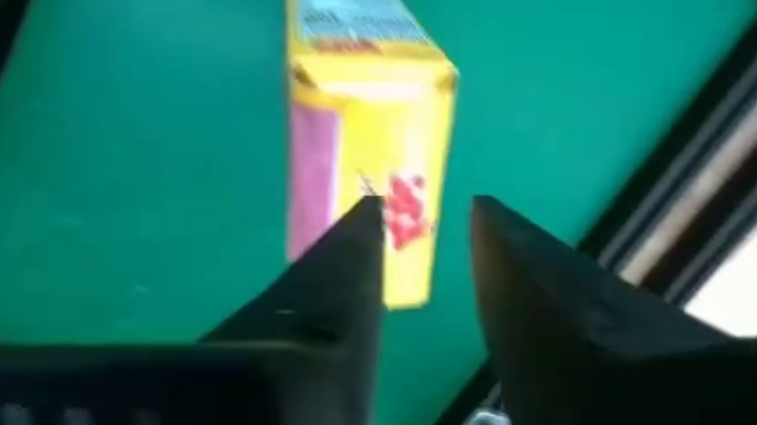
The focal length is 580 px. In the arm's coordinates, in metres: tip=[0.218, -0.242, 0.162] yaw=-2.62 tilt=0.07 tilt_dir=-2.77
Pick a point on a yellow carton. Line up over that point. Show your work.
Yellow carton: pixel (362, 124)
Spot straight below the gripper: (418, 152)
Gap right in the picture ≈ -0.013 m
Gap up in the picture ≈ 0.009 m
Picture right, in the arm's axes = (cos(yaw), sin(yaw)) = (cos(-2.62), sin(-2.62)) = (-0.867, -0.498)
Picture up, in the arm's axes = (-sin(yaw), cos(yaw)) = (0.498, -0.867)
Move = gap right × picture right + gap up × picture up = -0.013 × (-0.867, -0.498) + 0.009 × (0.498, -0.867) = (0.016, -0.001) m
Target = tip + move = (0.218, -0.242) + (0.016, -0.001) = (0.234, -0.243) m
Length of the move = √(0.016² + (-0.001)²) = 0.016 m
Lined up to begin with (within 0.02 m)? 0.016 < 0.02, so yes
